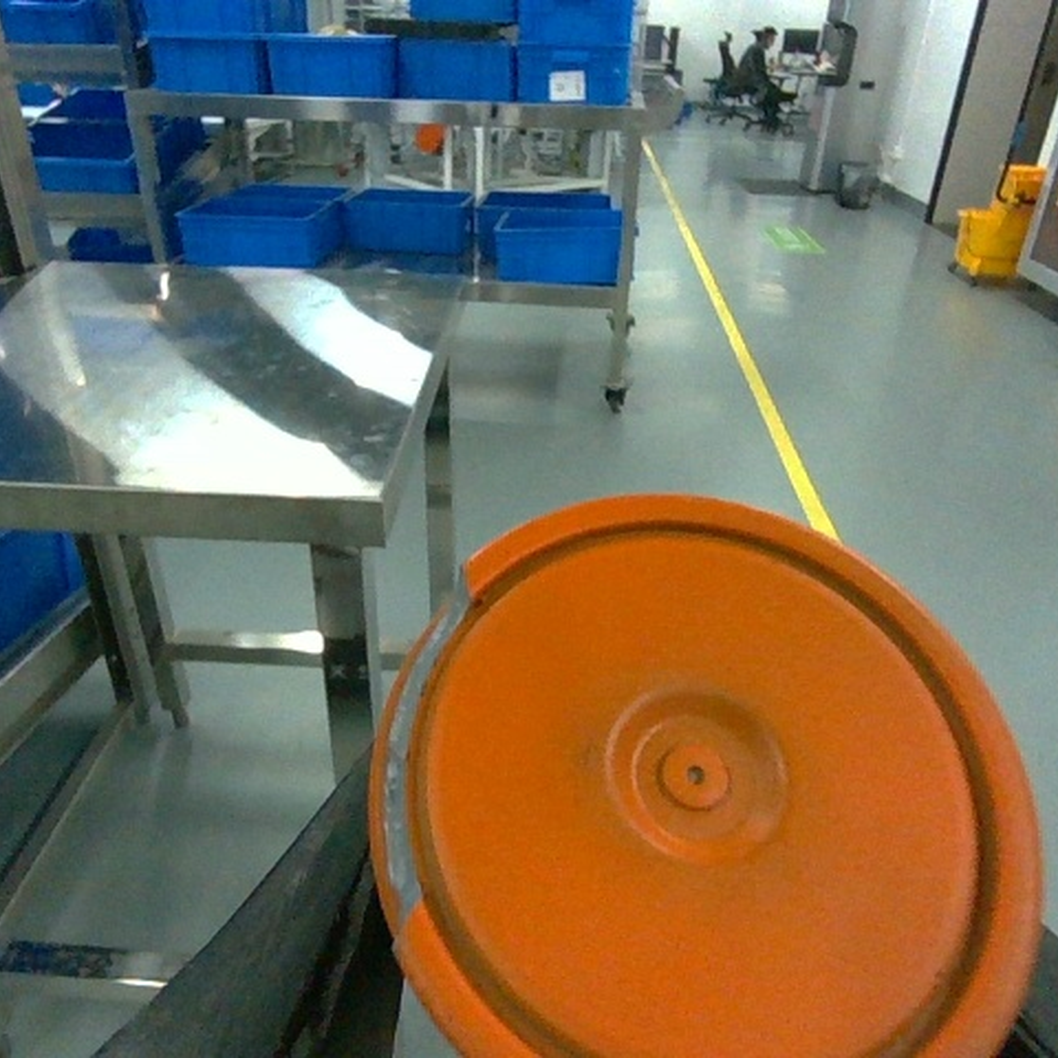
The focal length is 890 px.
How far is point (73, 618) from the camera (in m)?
1.36
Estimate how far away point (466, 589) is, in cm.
7.0
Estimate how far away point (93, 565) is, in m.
1.33
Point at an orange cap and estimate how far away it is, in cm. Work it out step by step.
Location: (704, 805)
Edge pixels: (373, 778), (1023, 778)
Apparent size = 1023 - 373 = 650 px
Real size ≈ 4.8 cm
Distance from the camera = focal length * real size / apparent size = 890 * 4.8 / 650 = 6.6 cm
